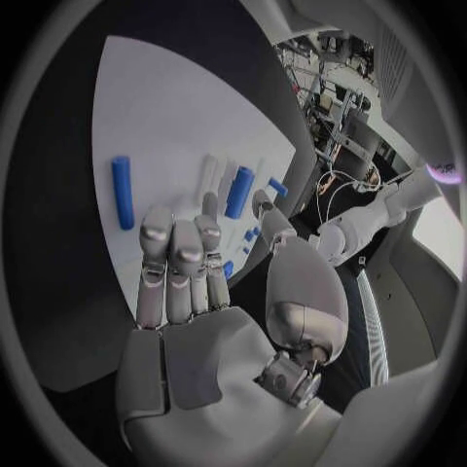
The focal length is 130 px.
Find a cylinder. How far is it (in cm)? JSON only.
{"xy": [237, 192], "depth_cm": 17.6}
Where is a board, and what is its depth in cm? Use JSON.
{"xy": [165, 108], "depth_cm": 8.2}
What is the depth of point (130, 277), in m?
0.14
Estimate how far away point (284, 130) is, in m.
0.22
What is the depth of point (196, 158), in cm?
13.1
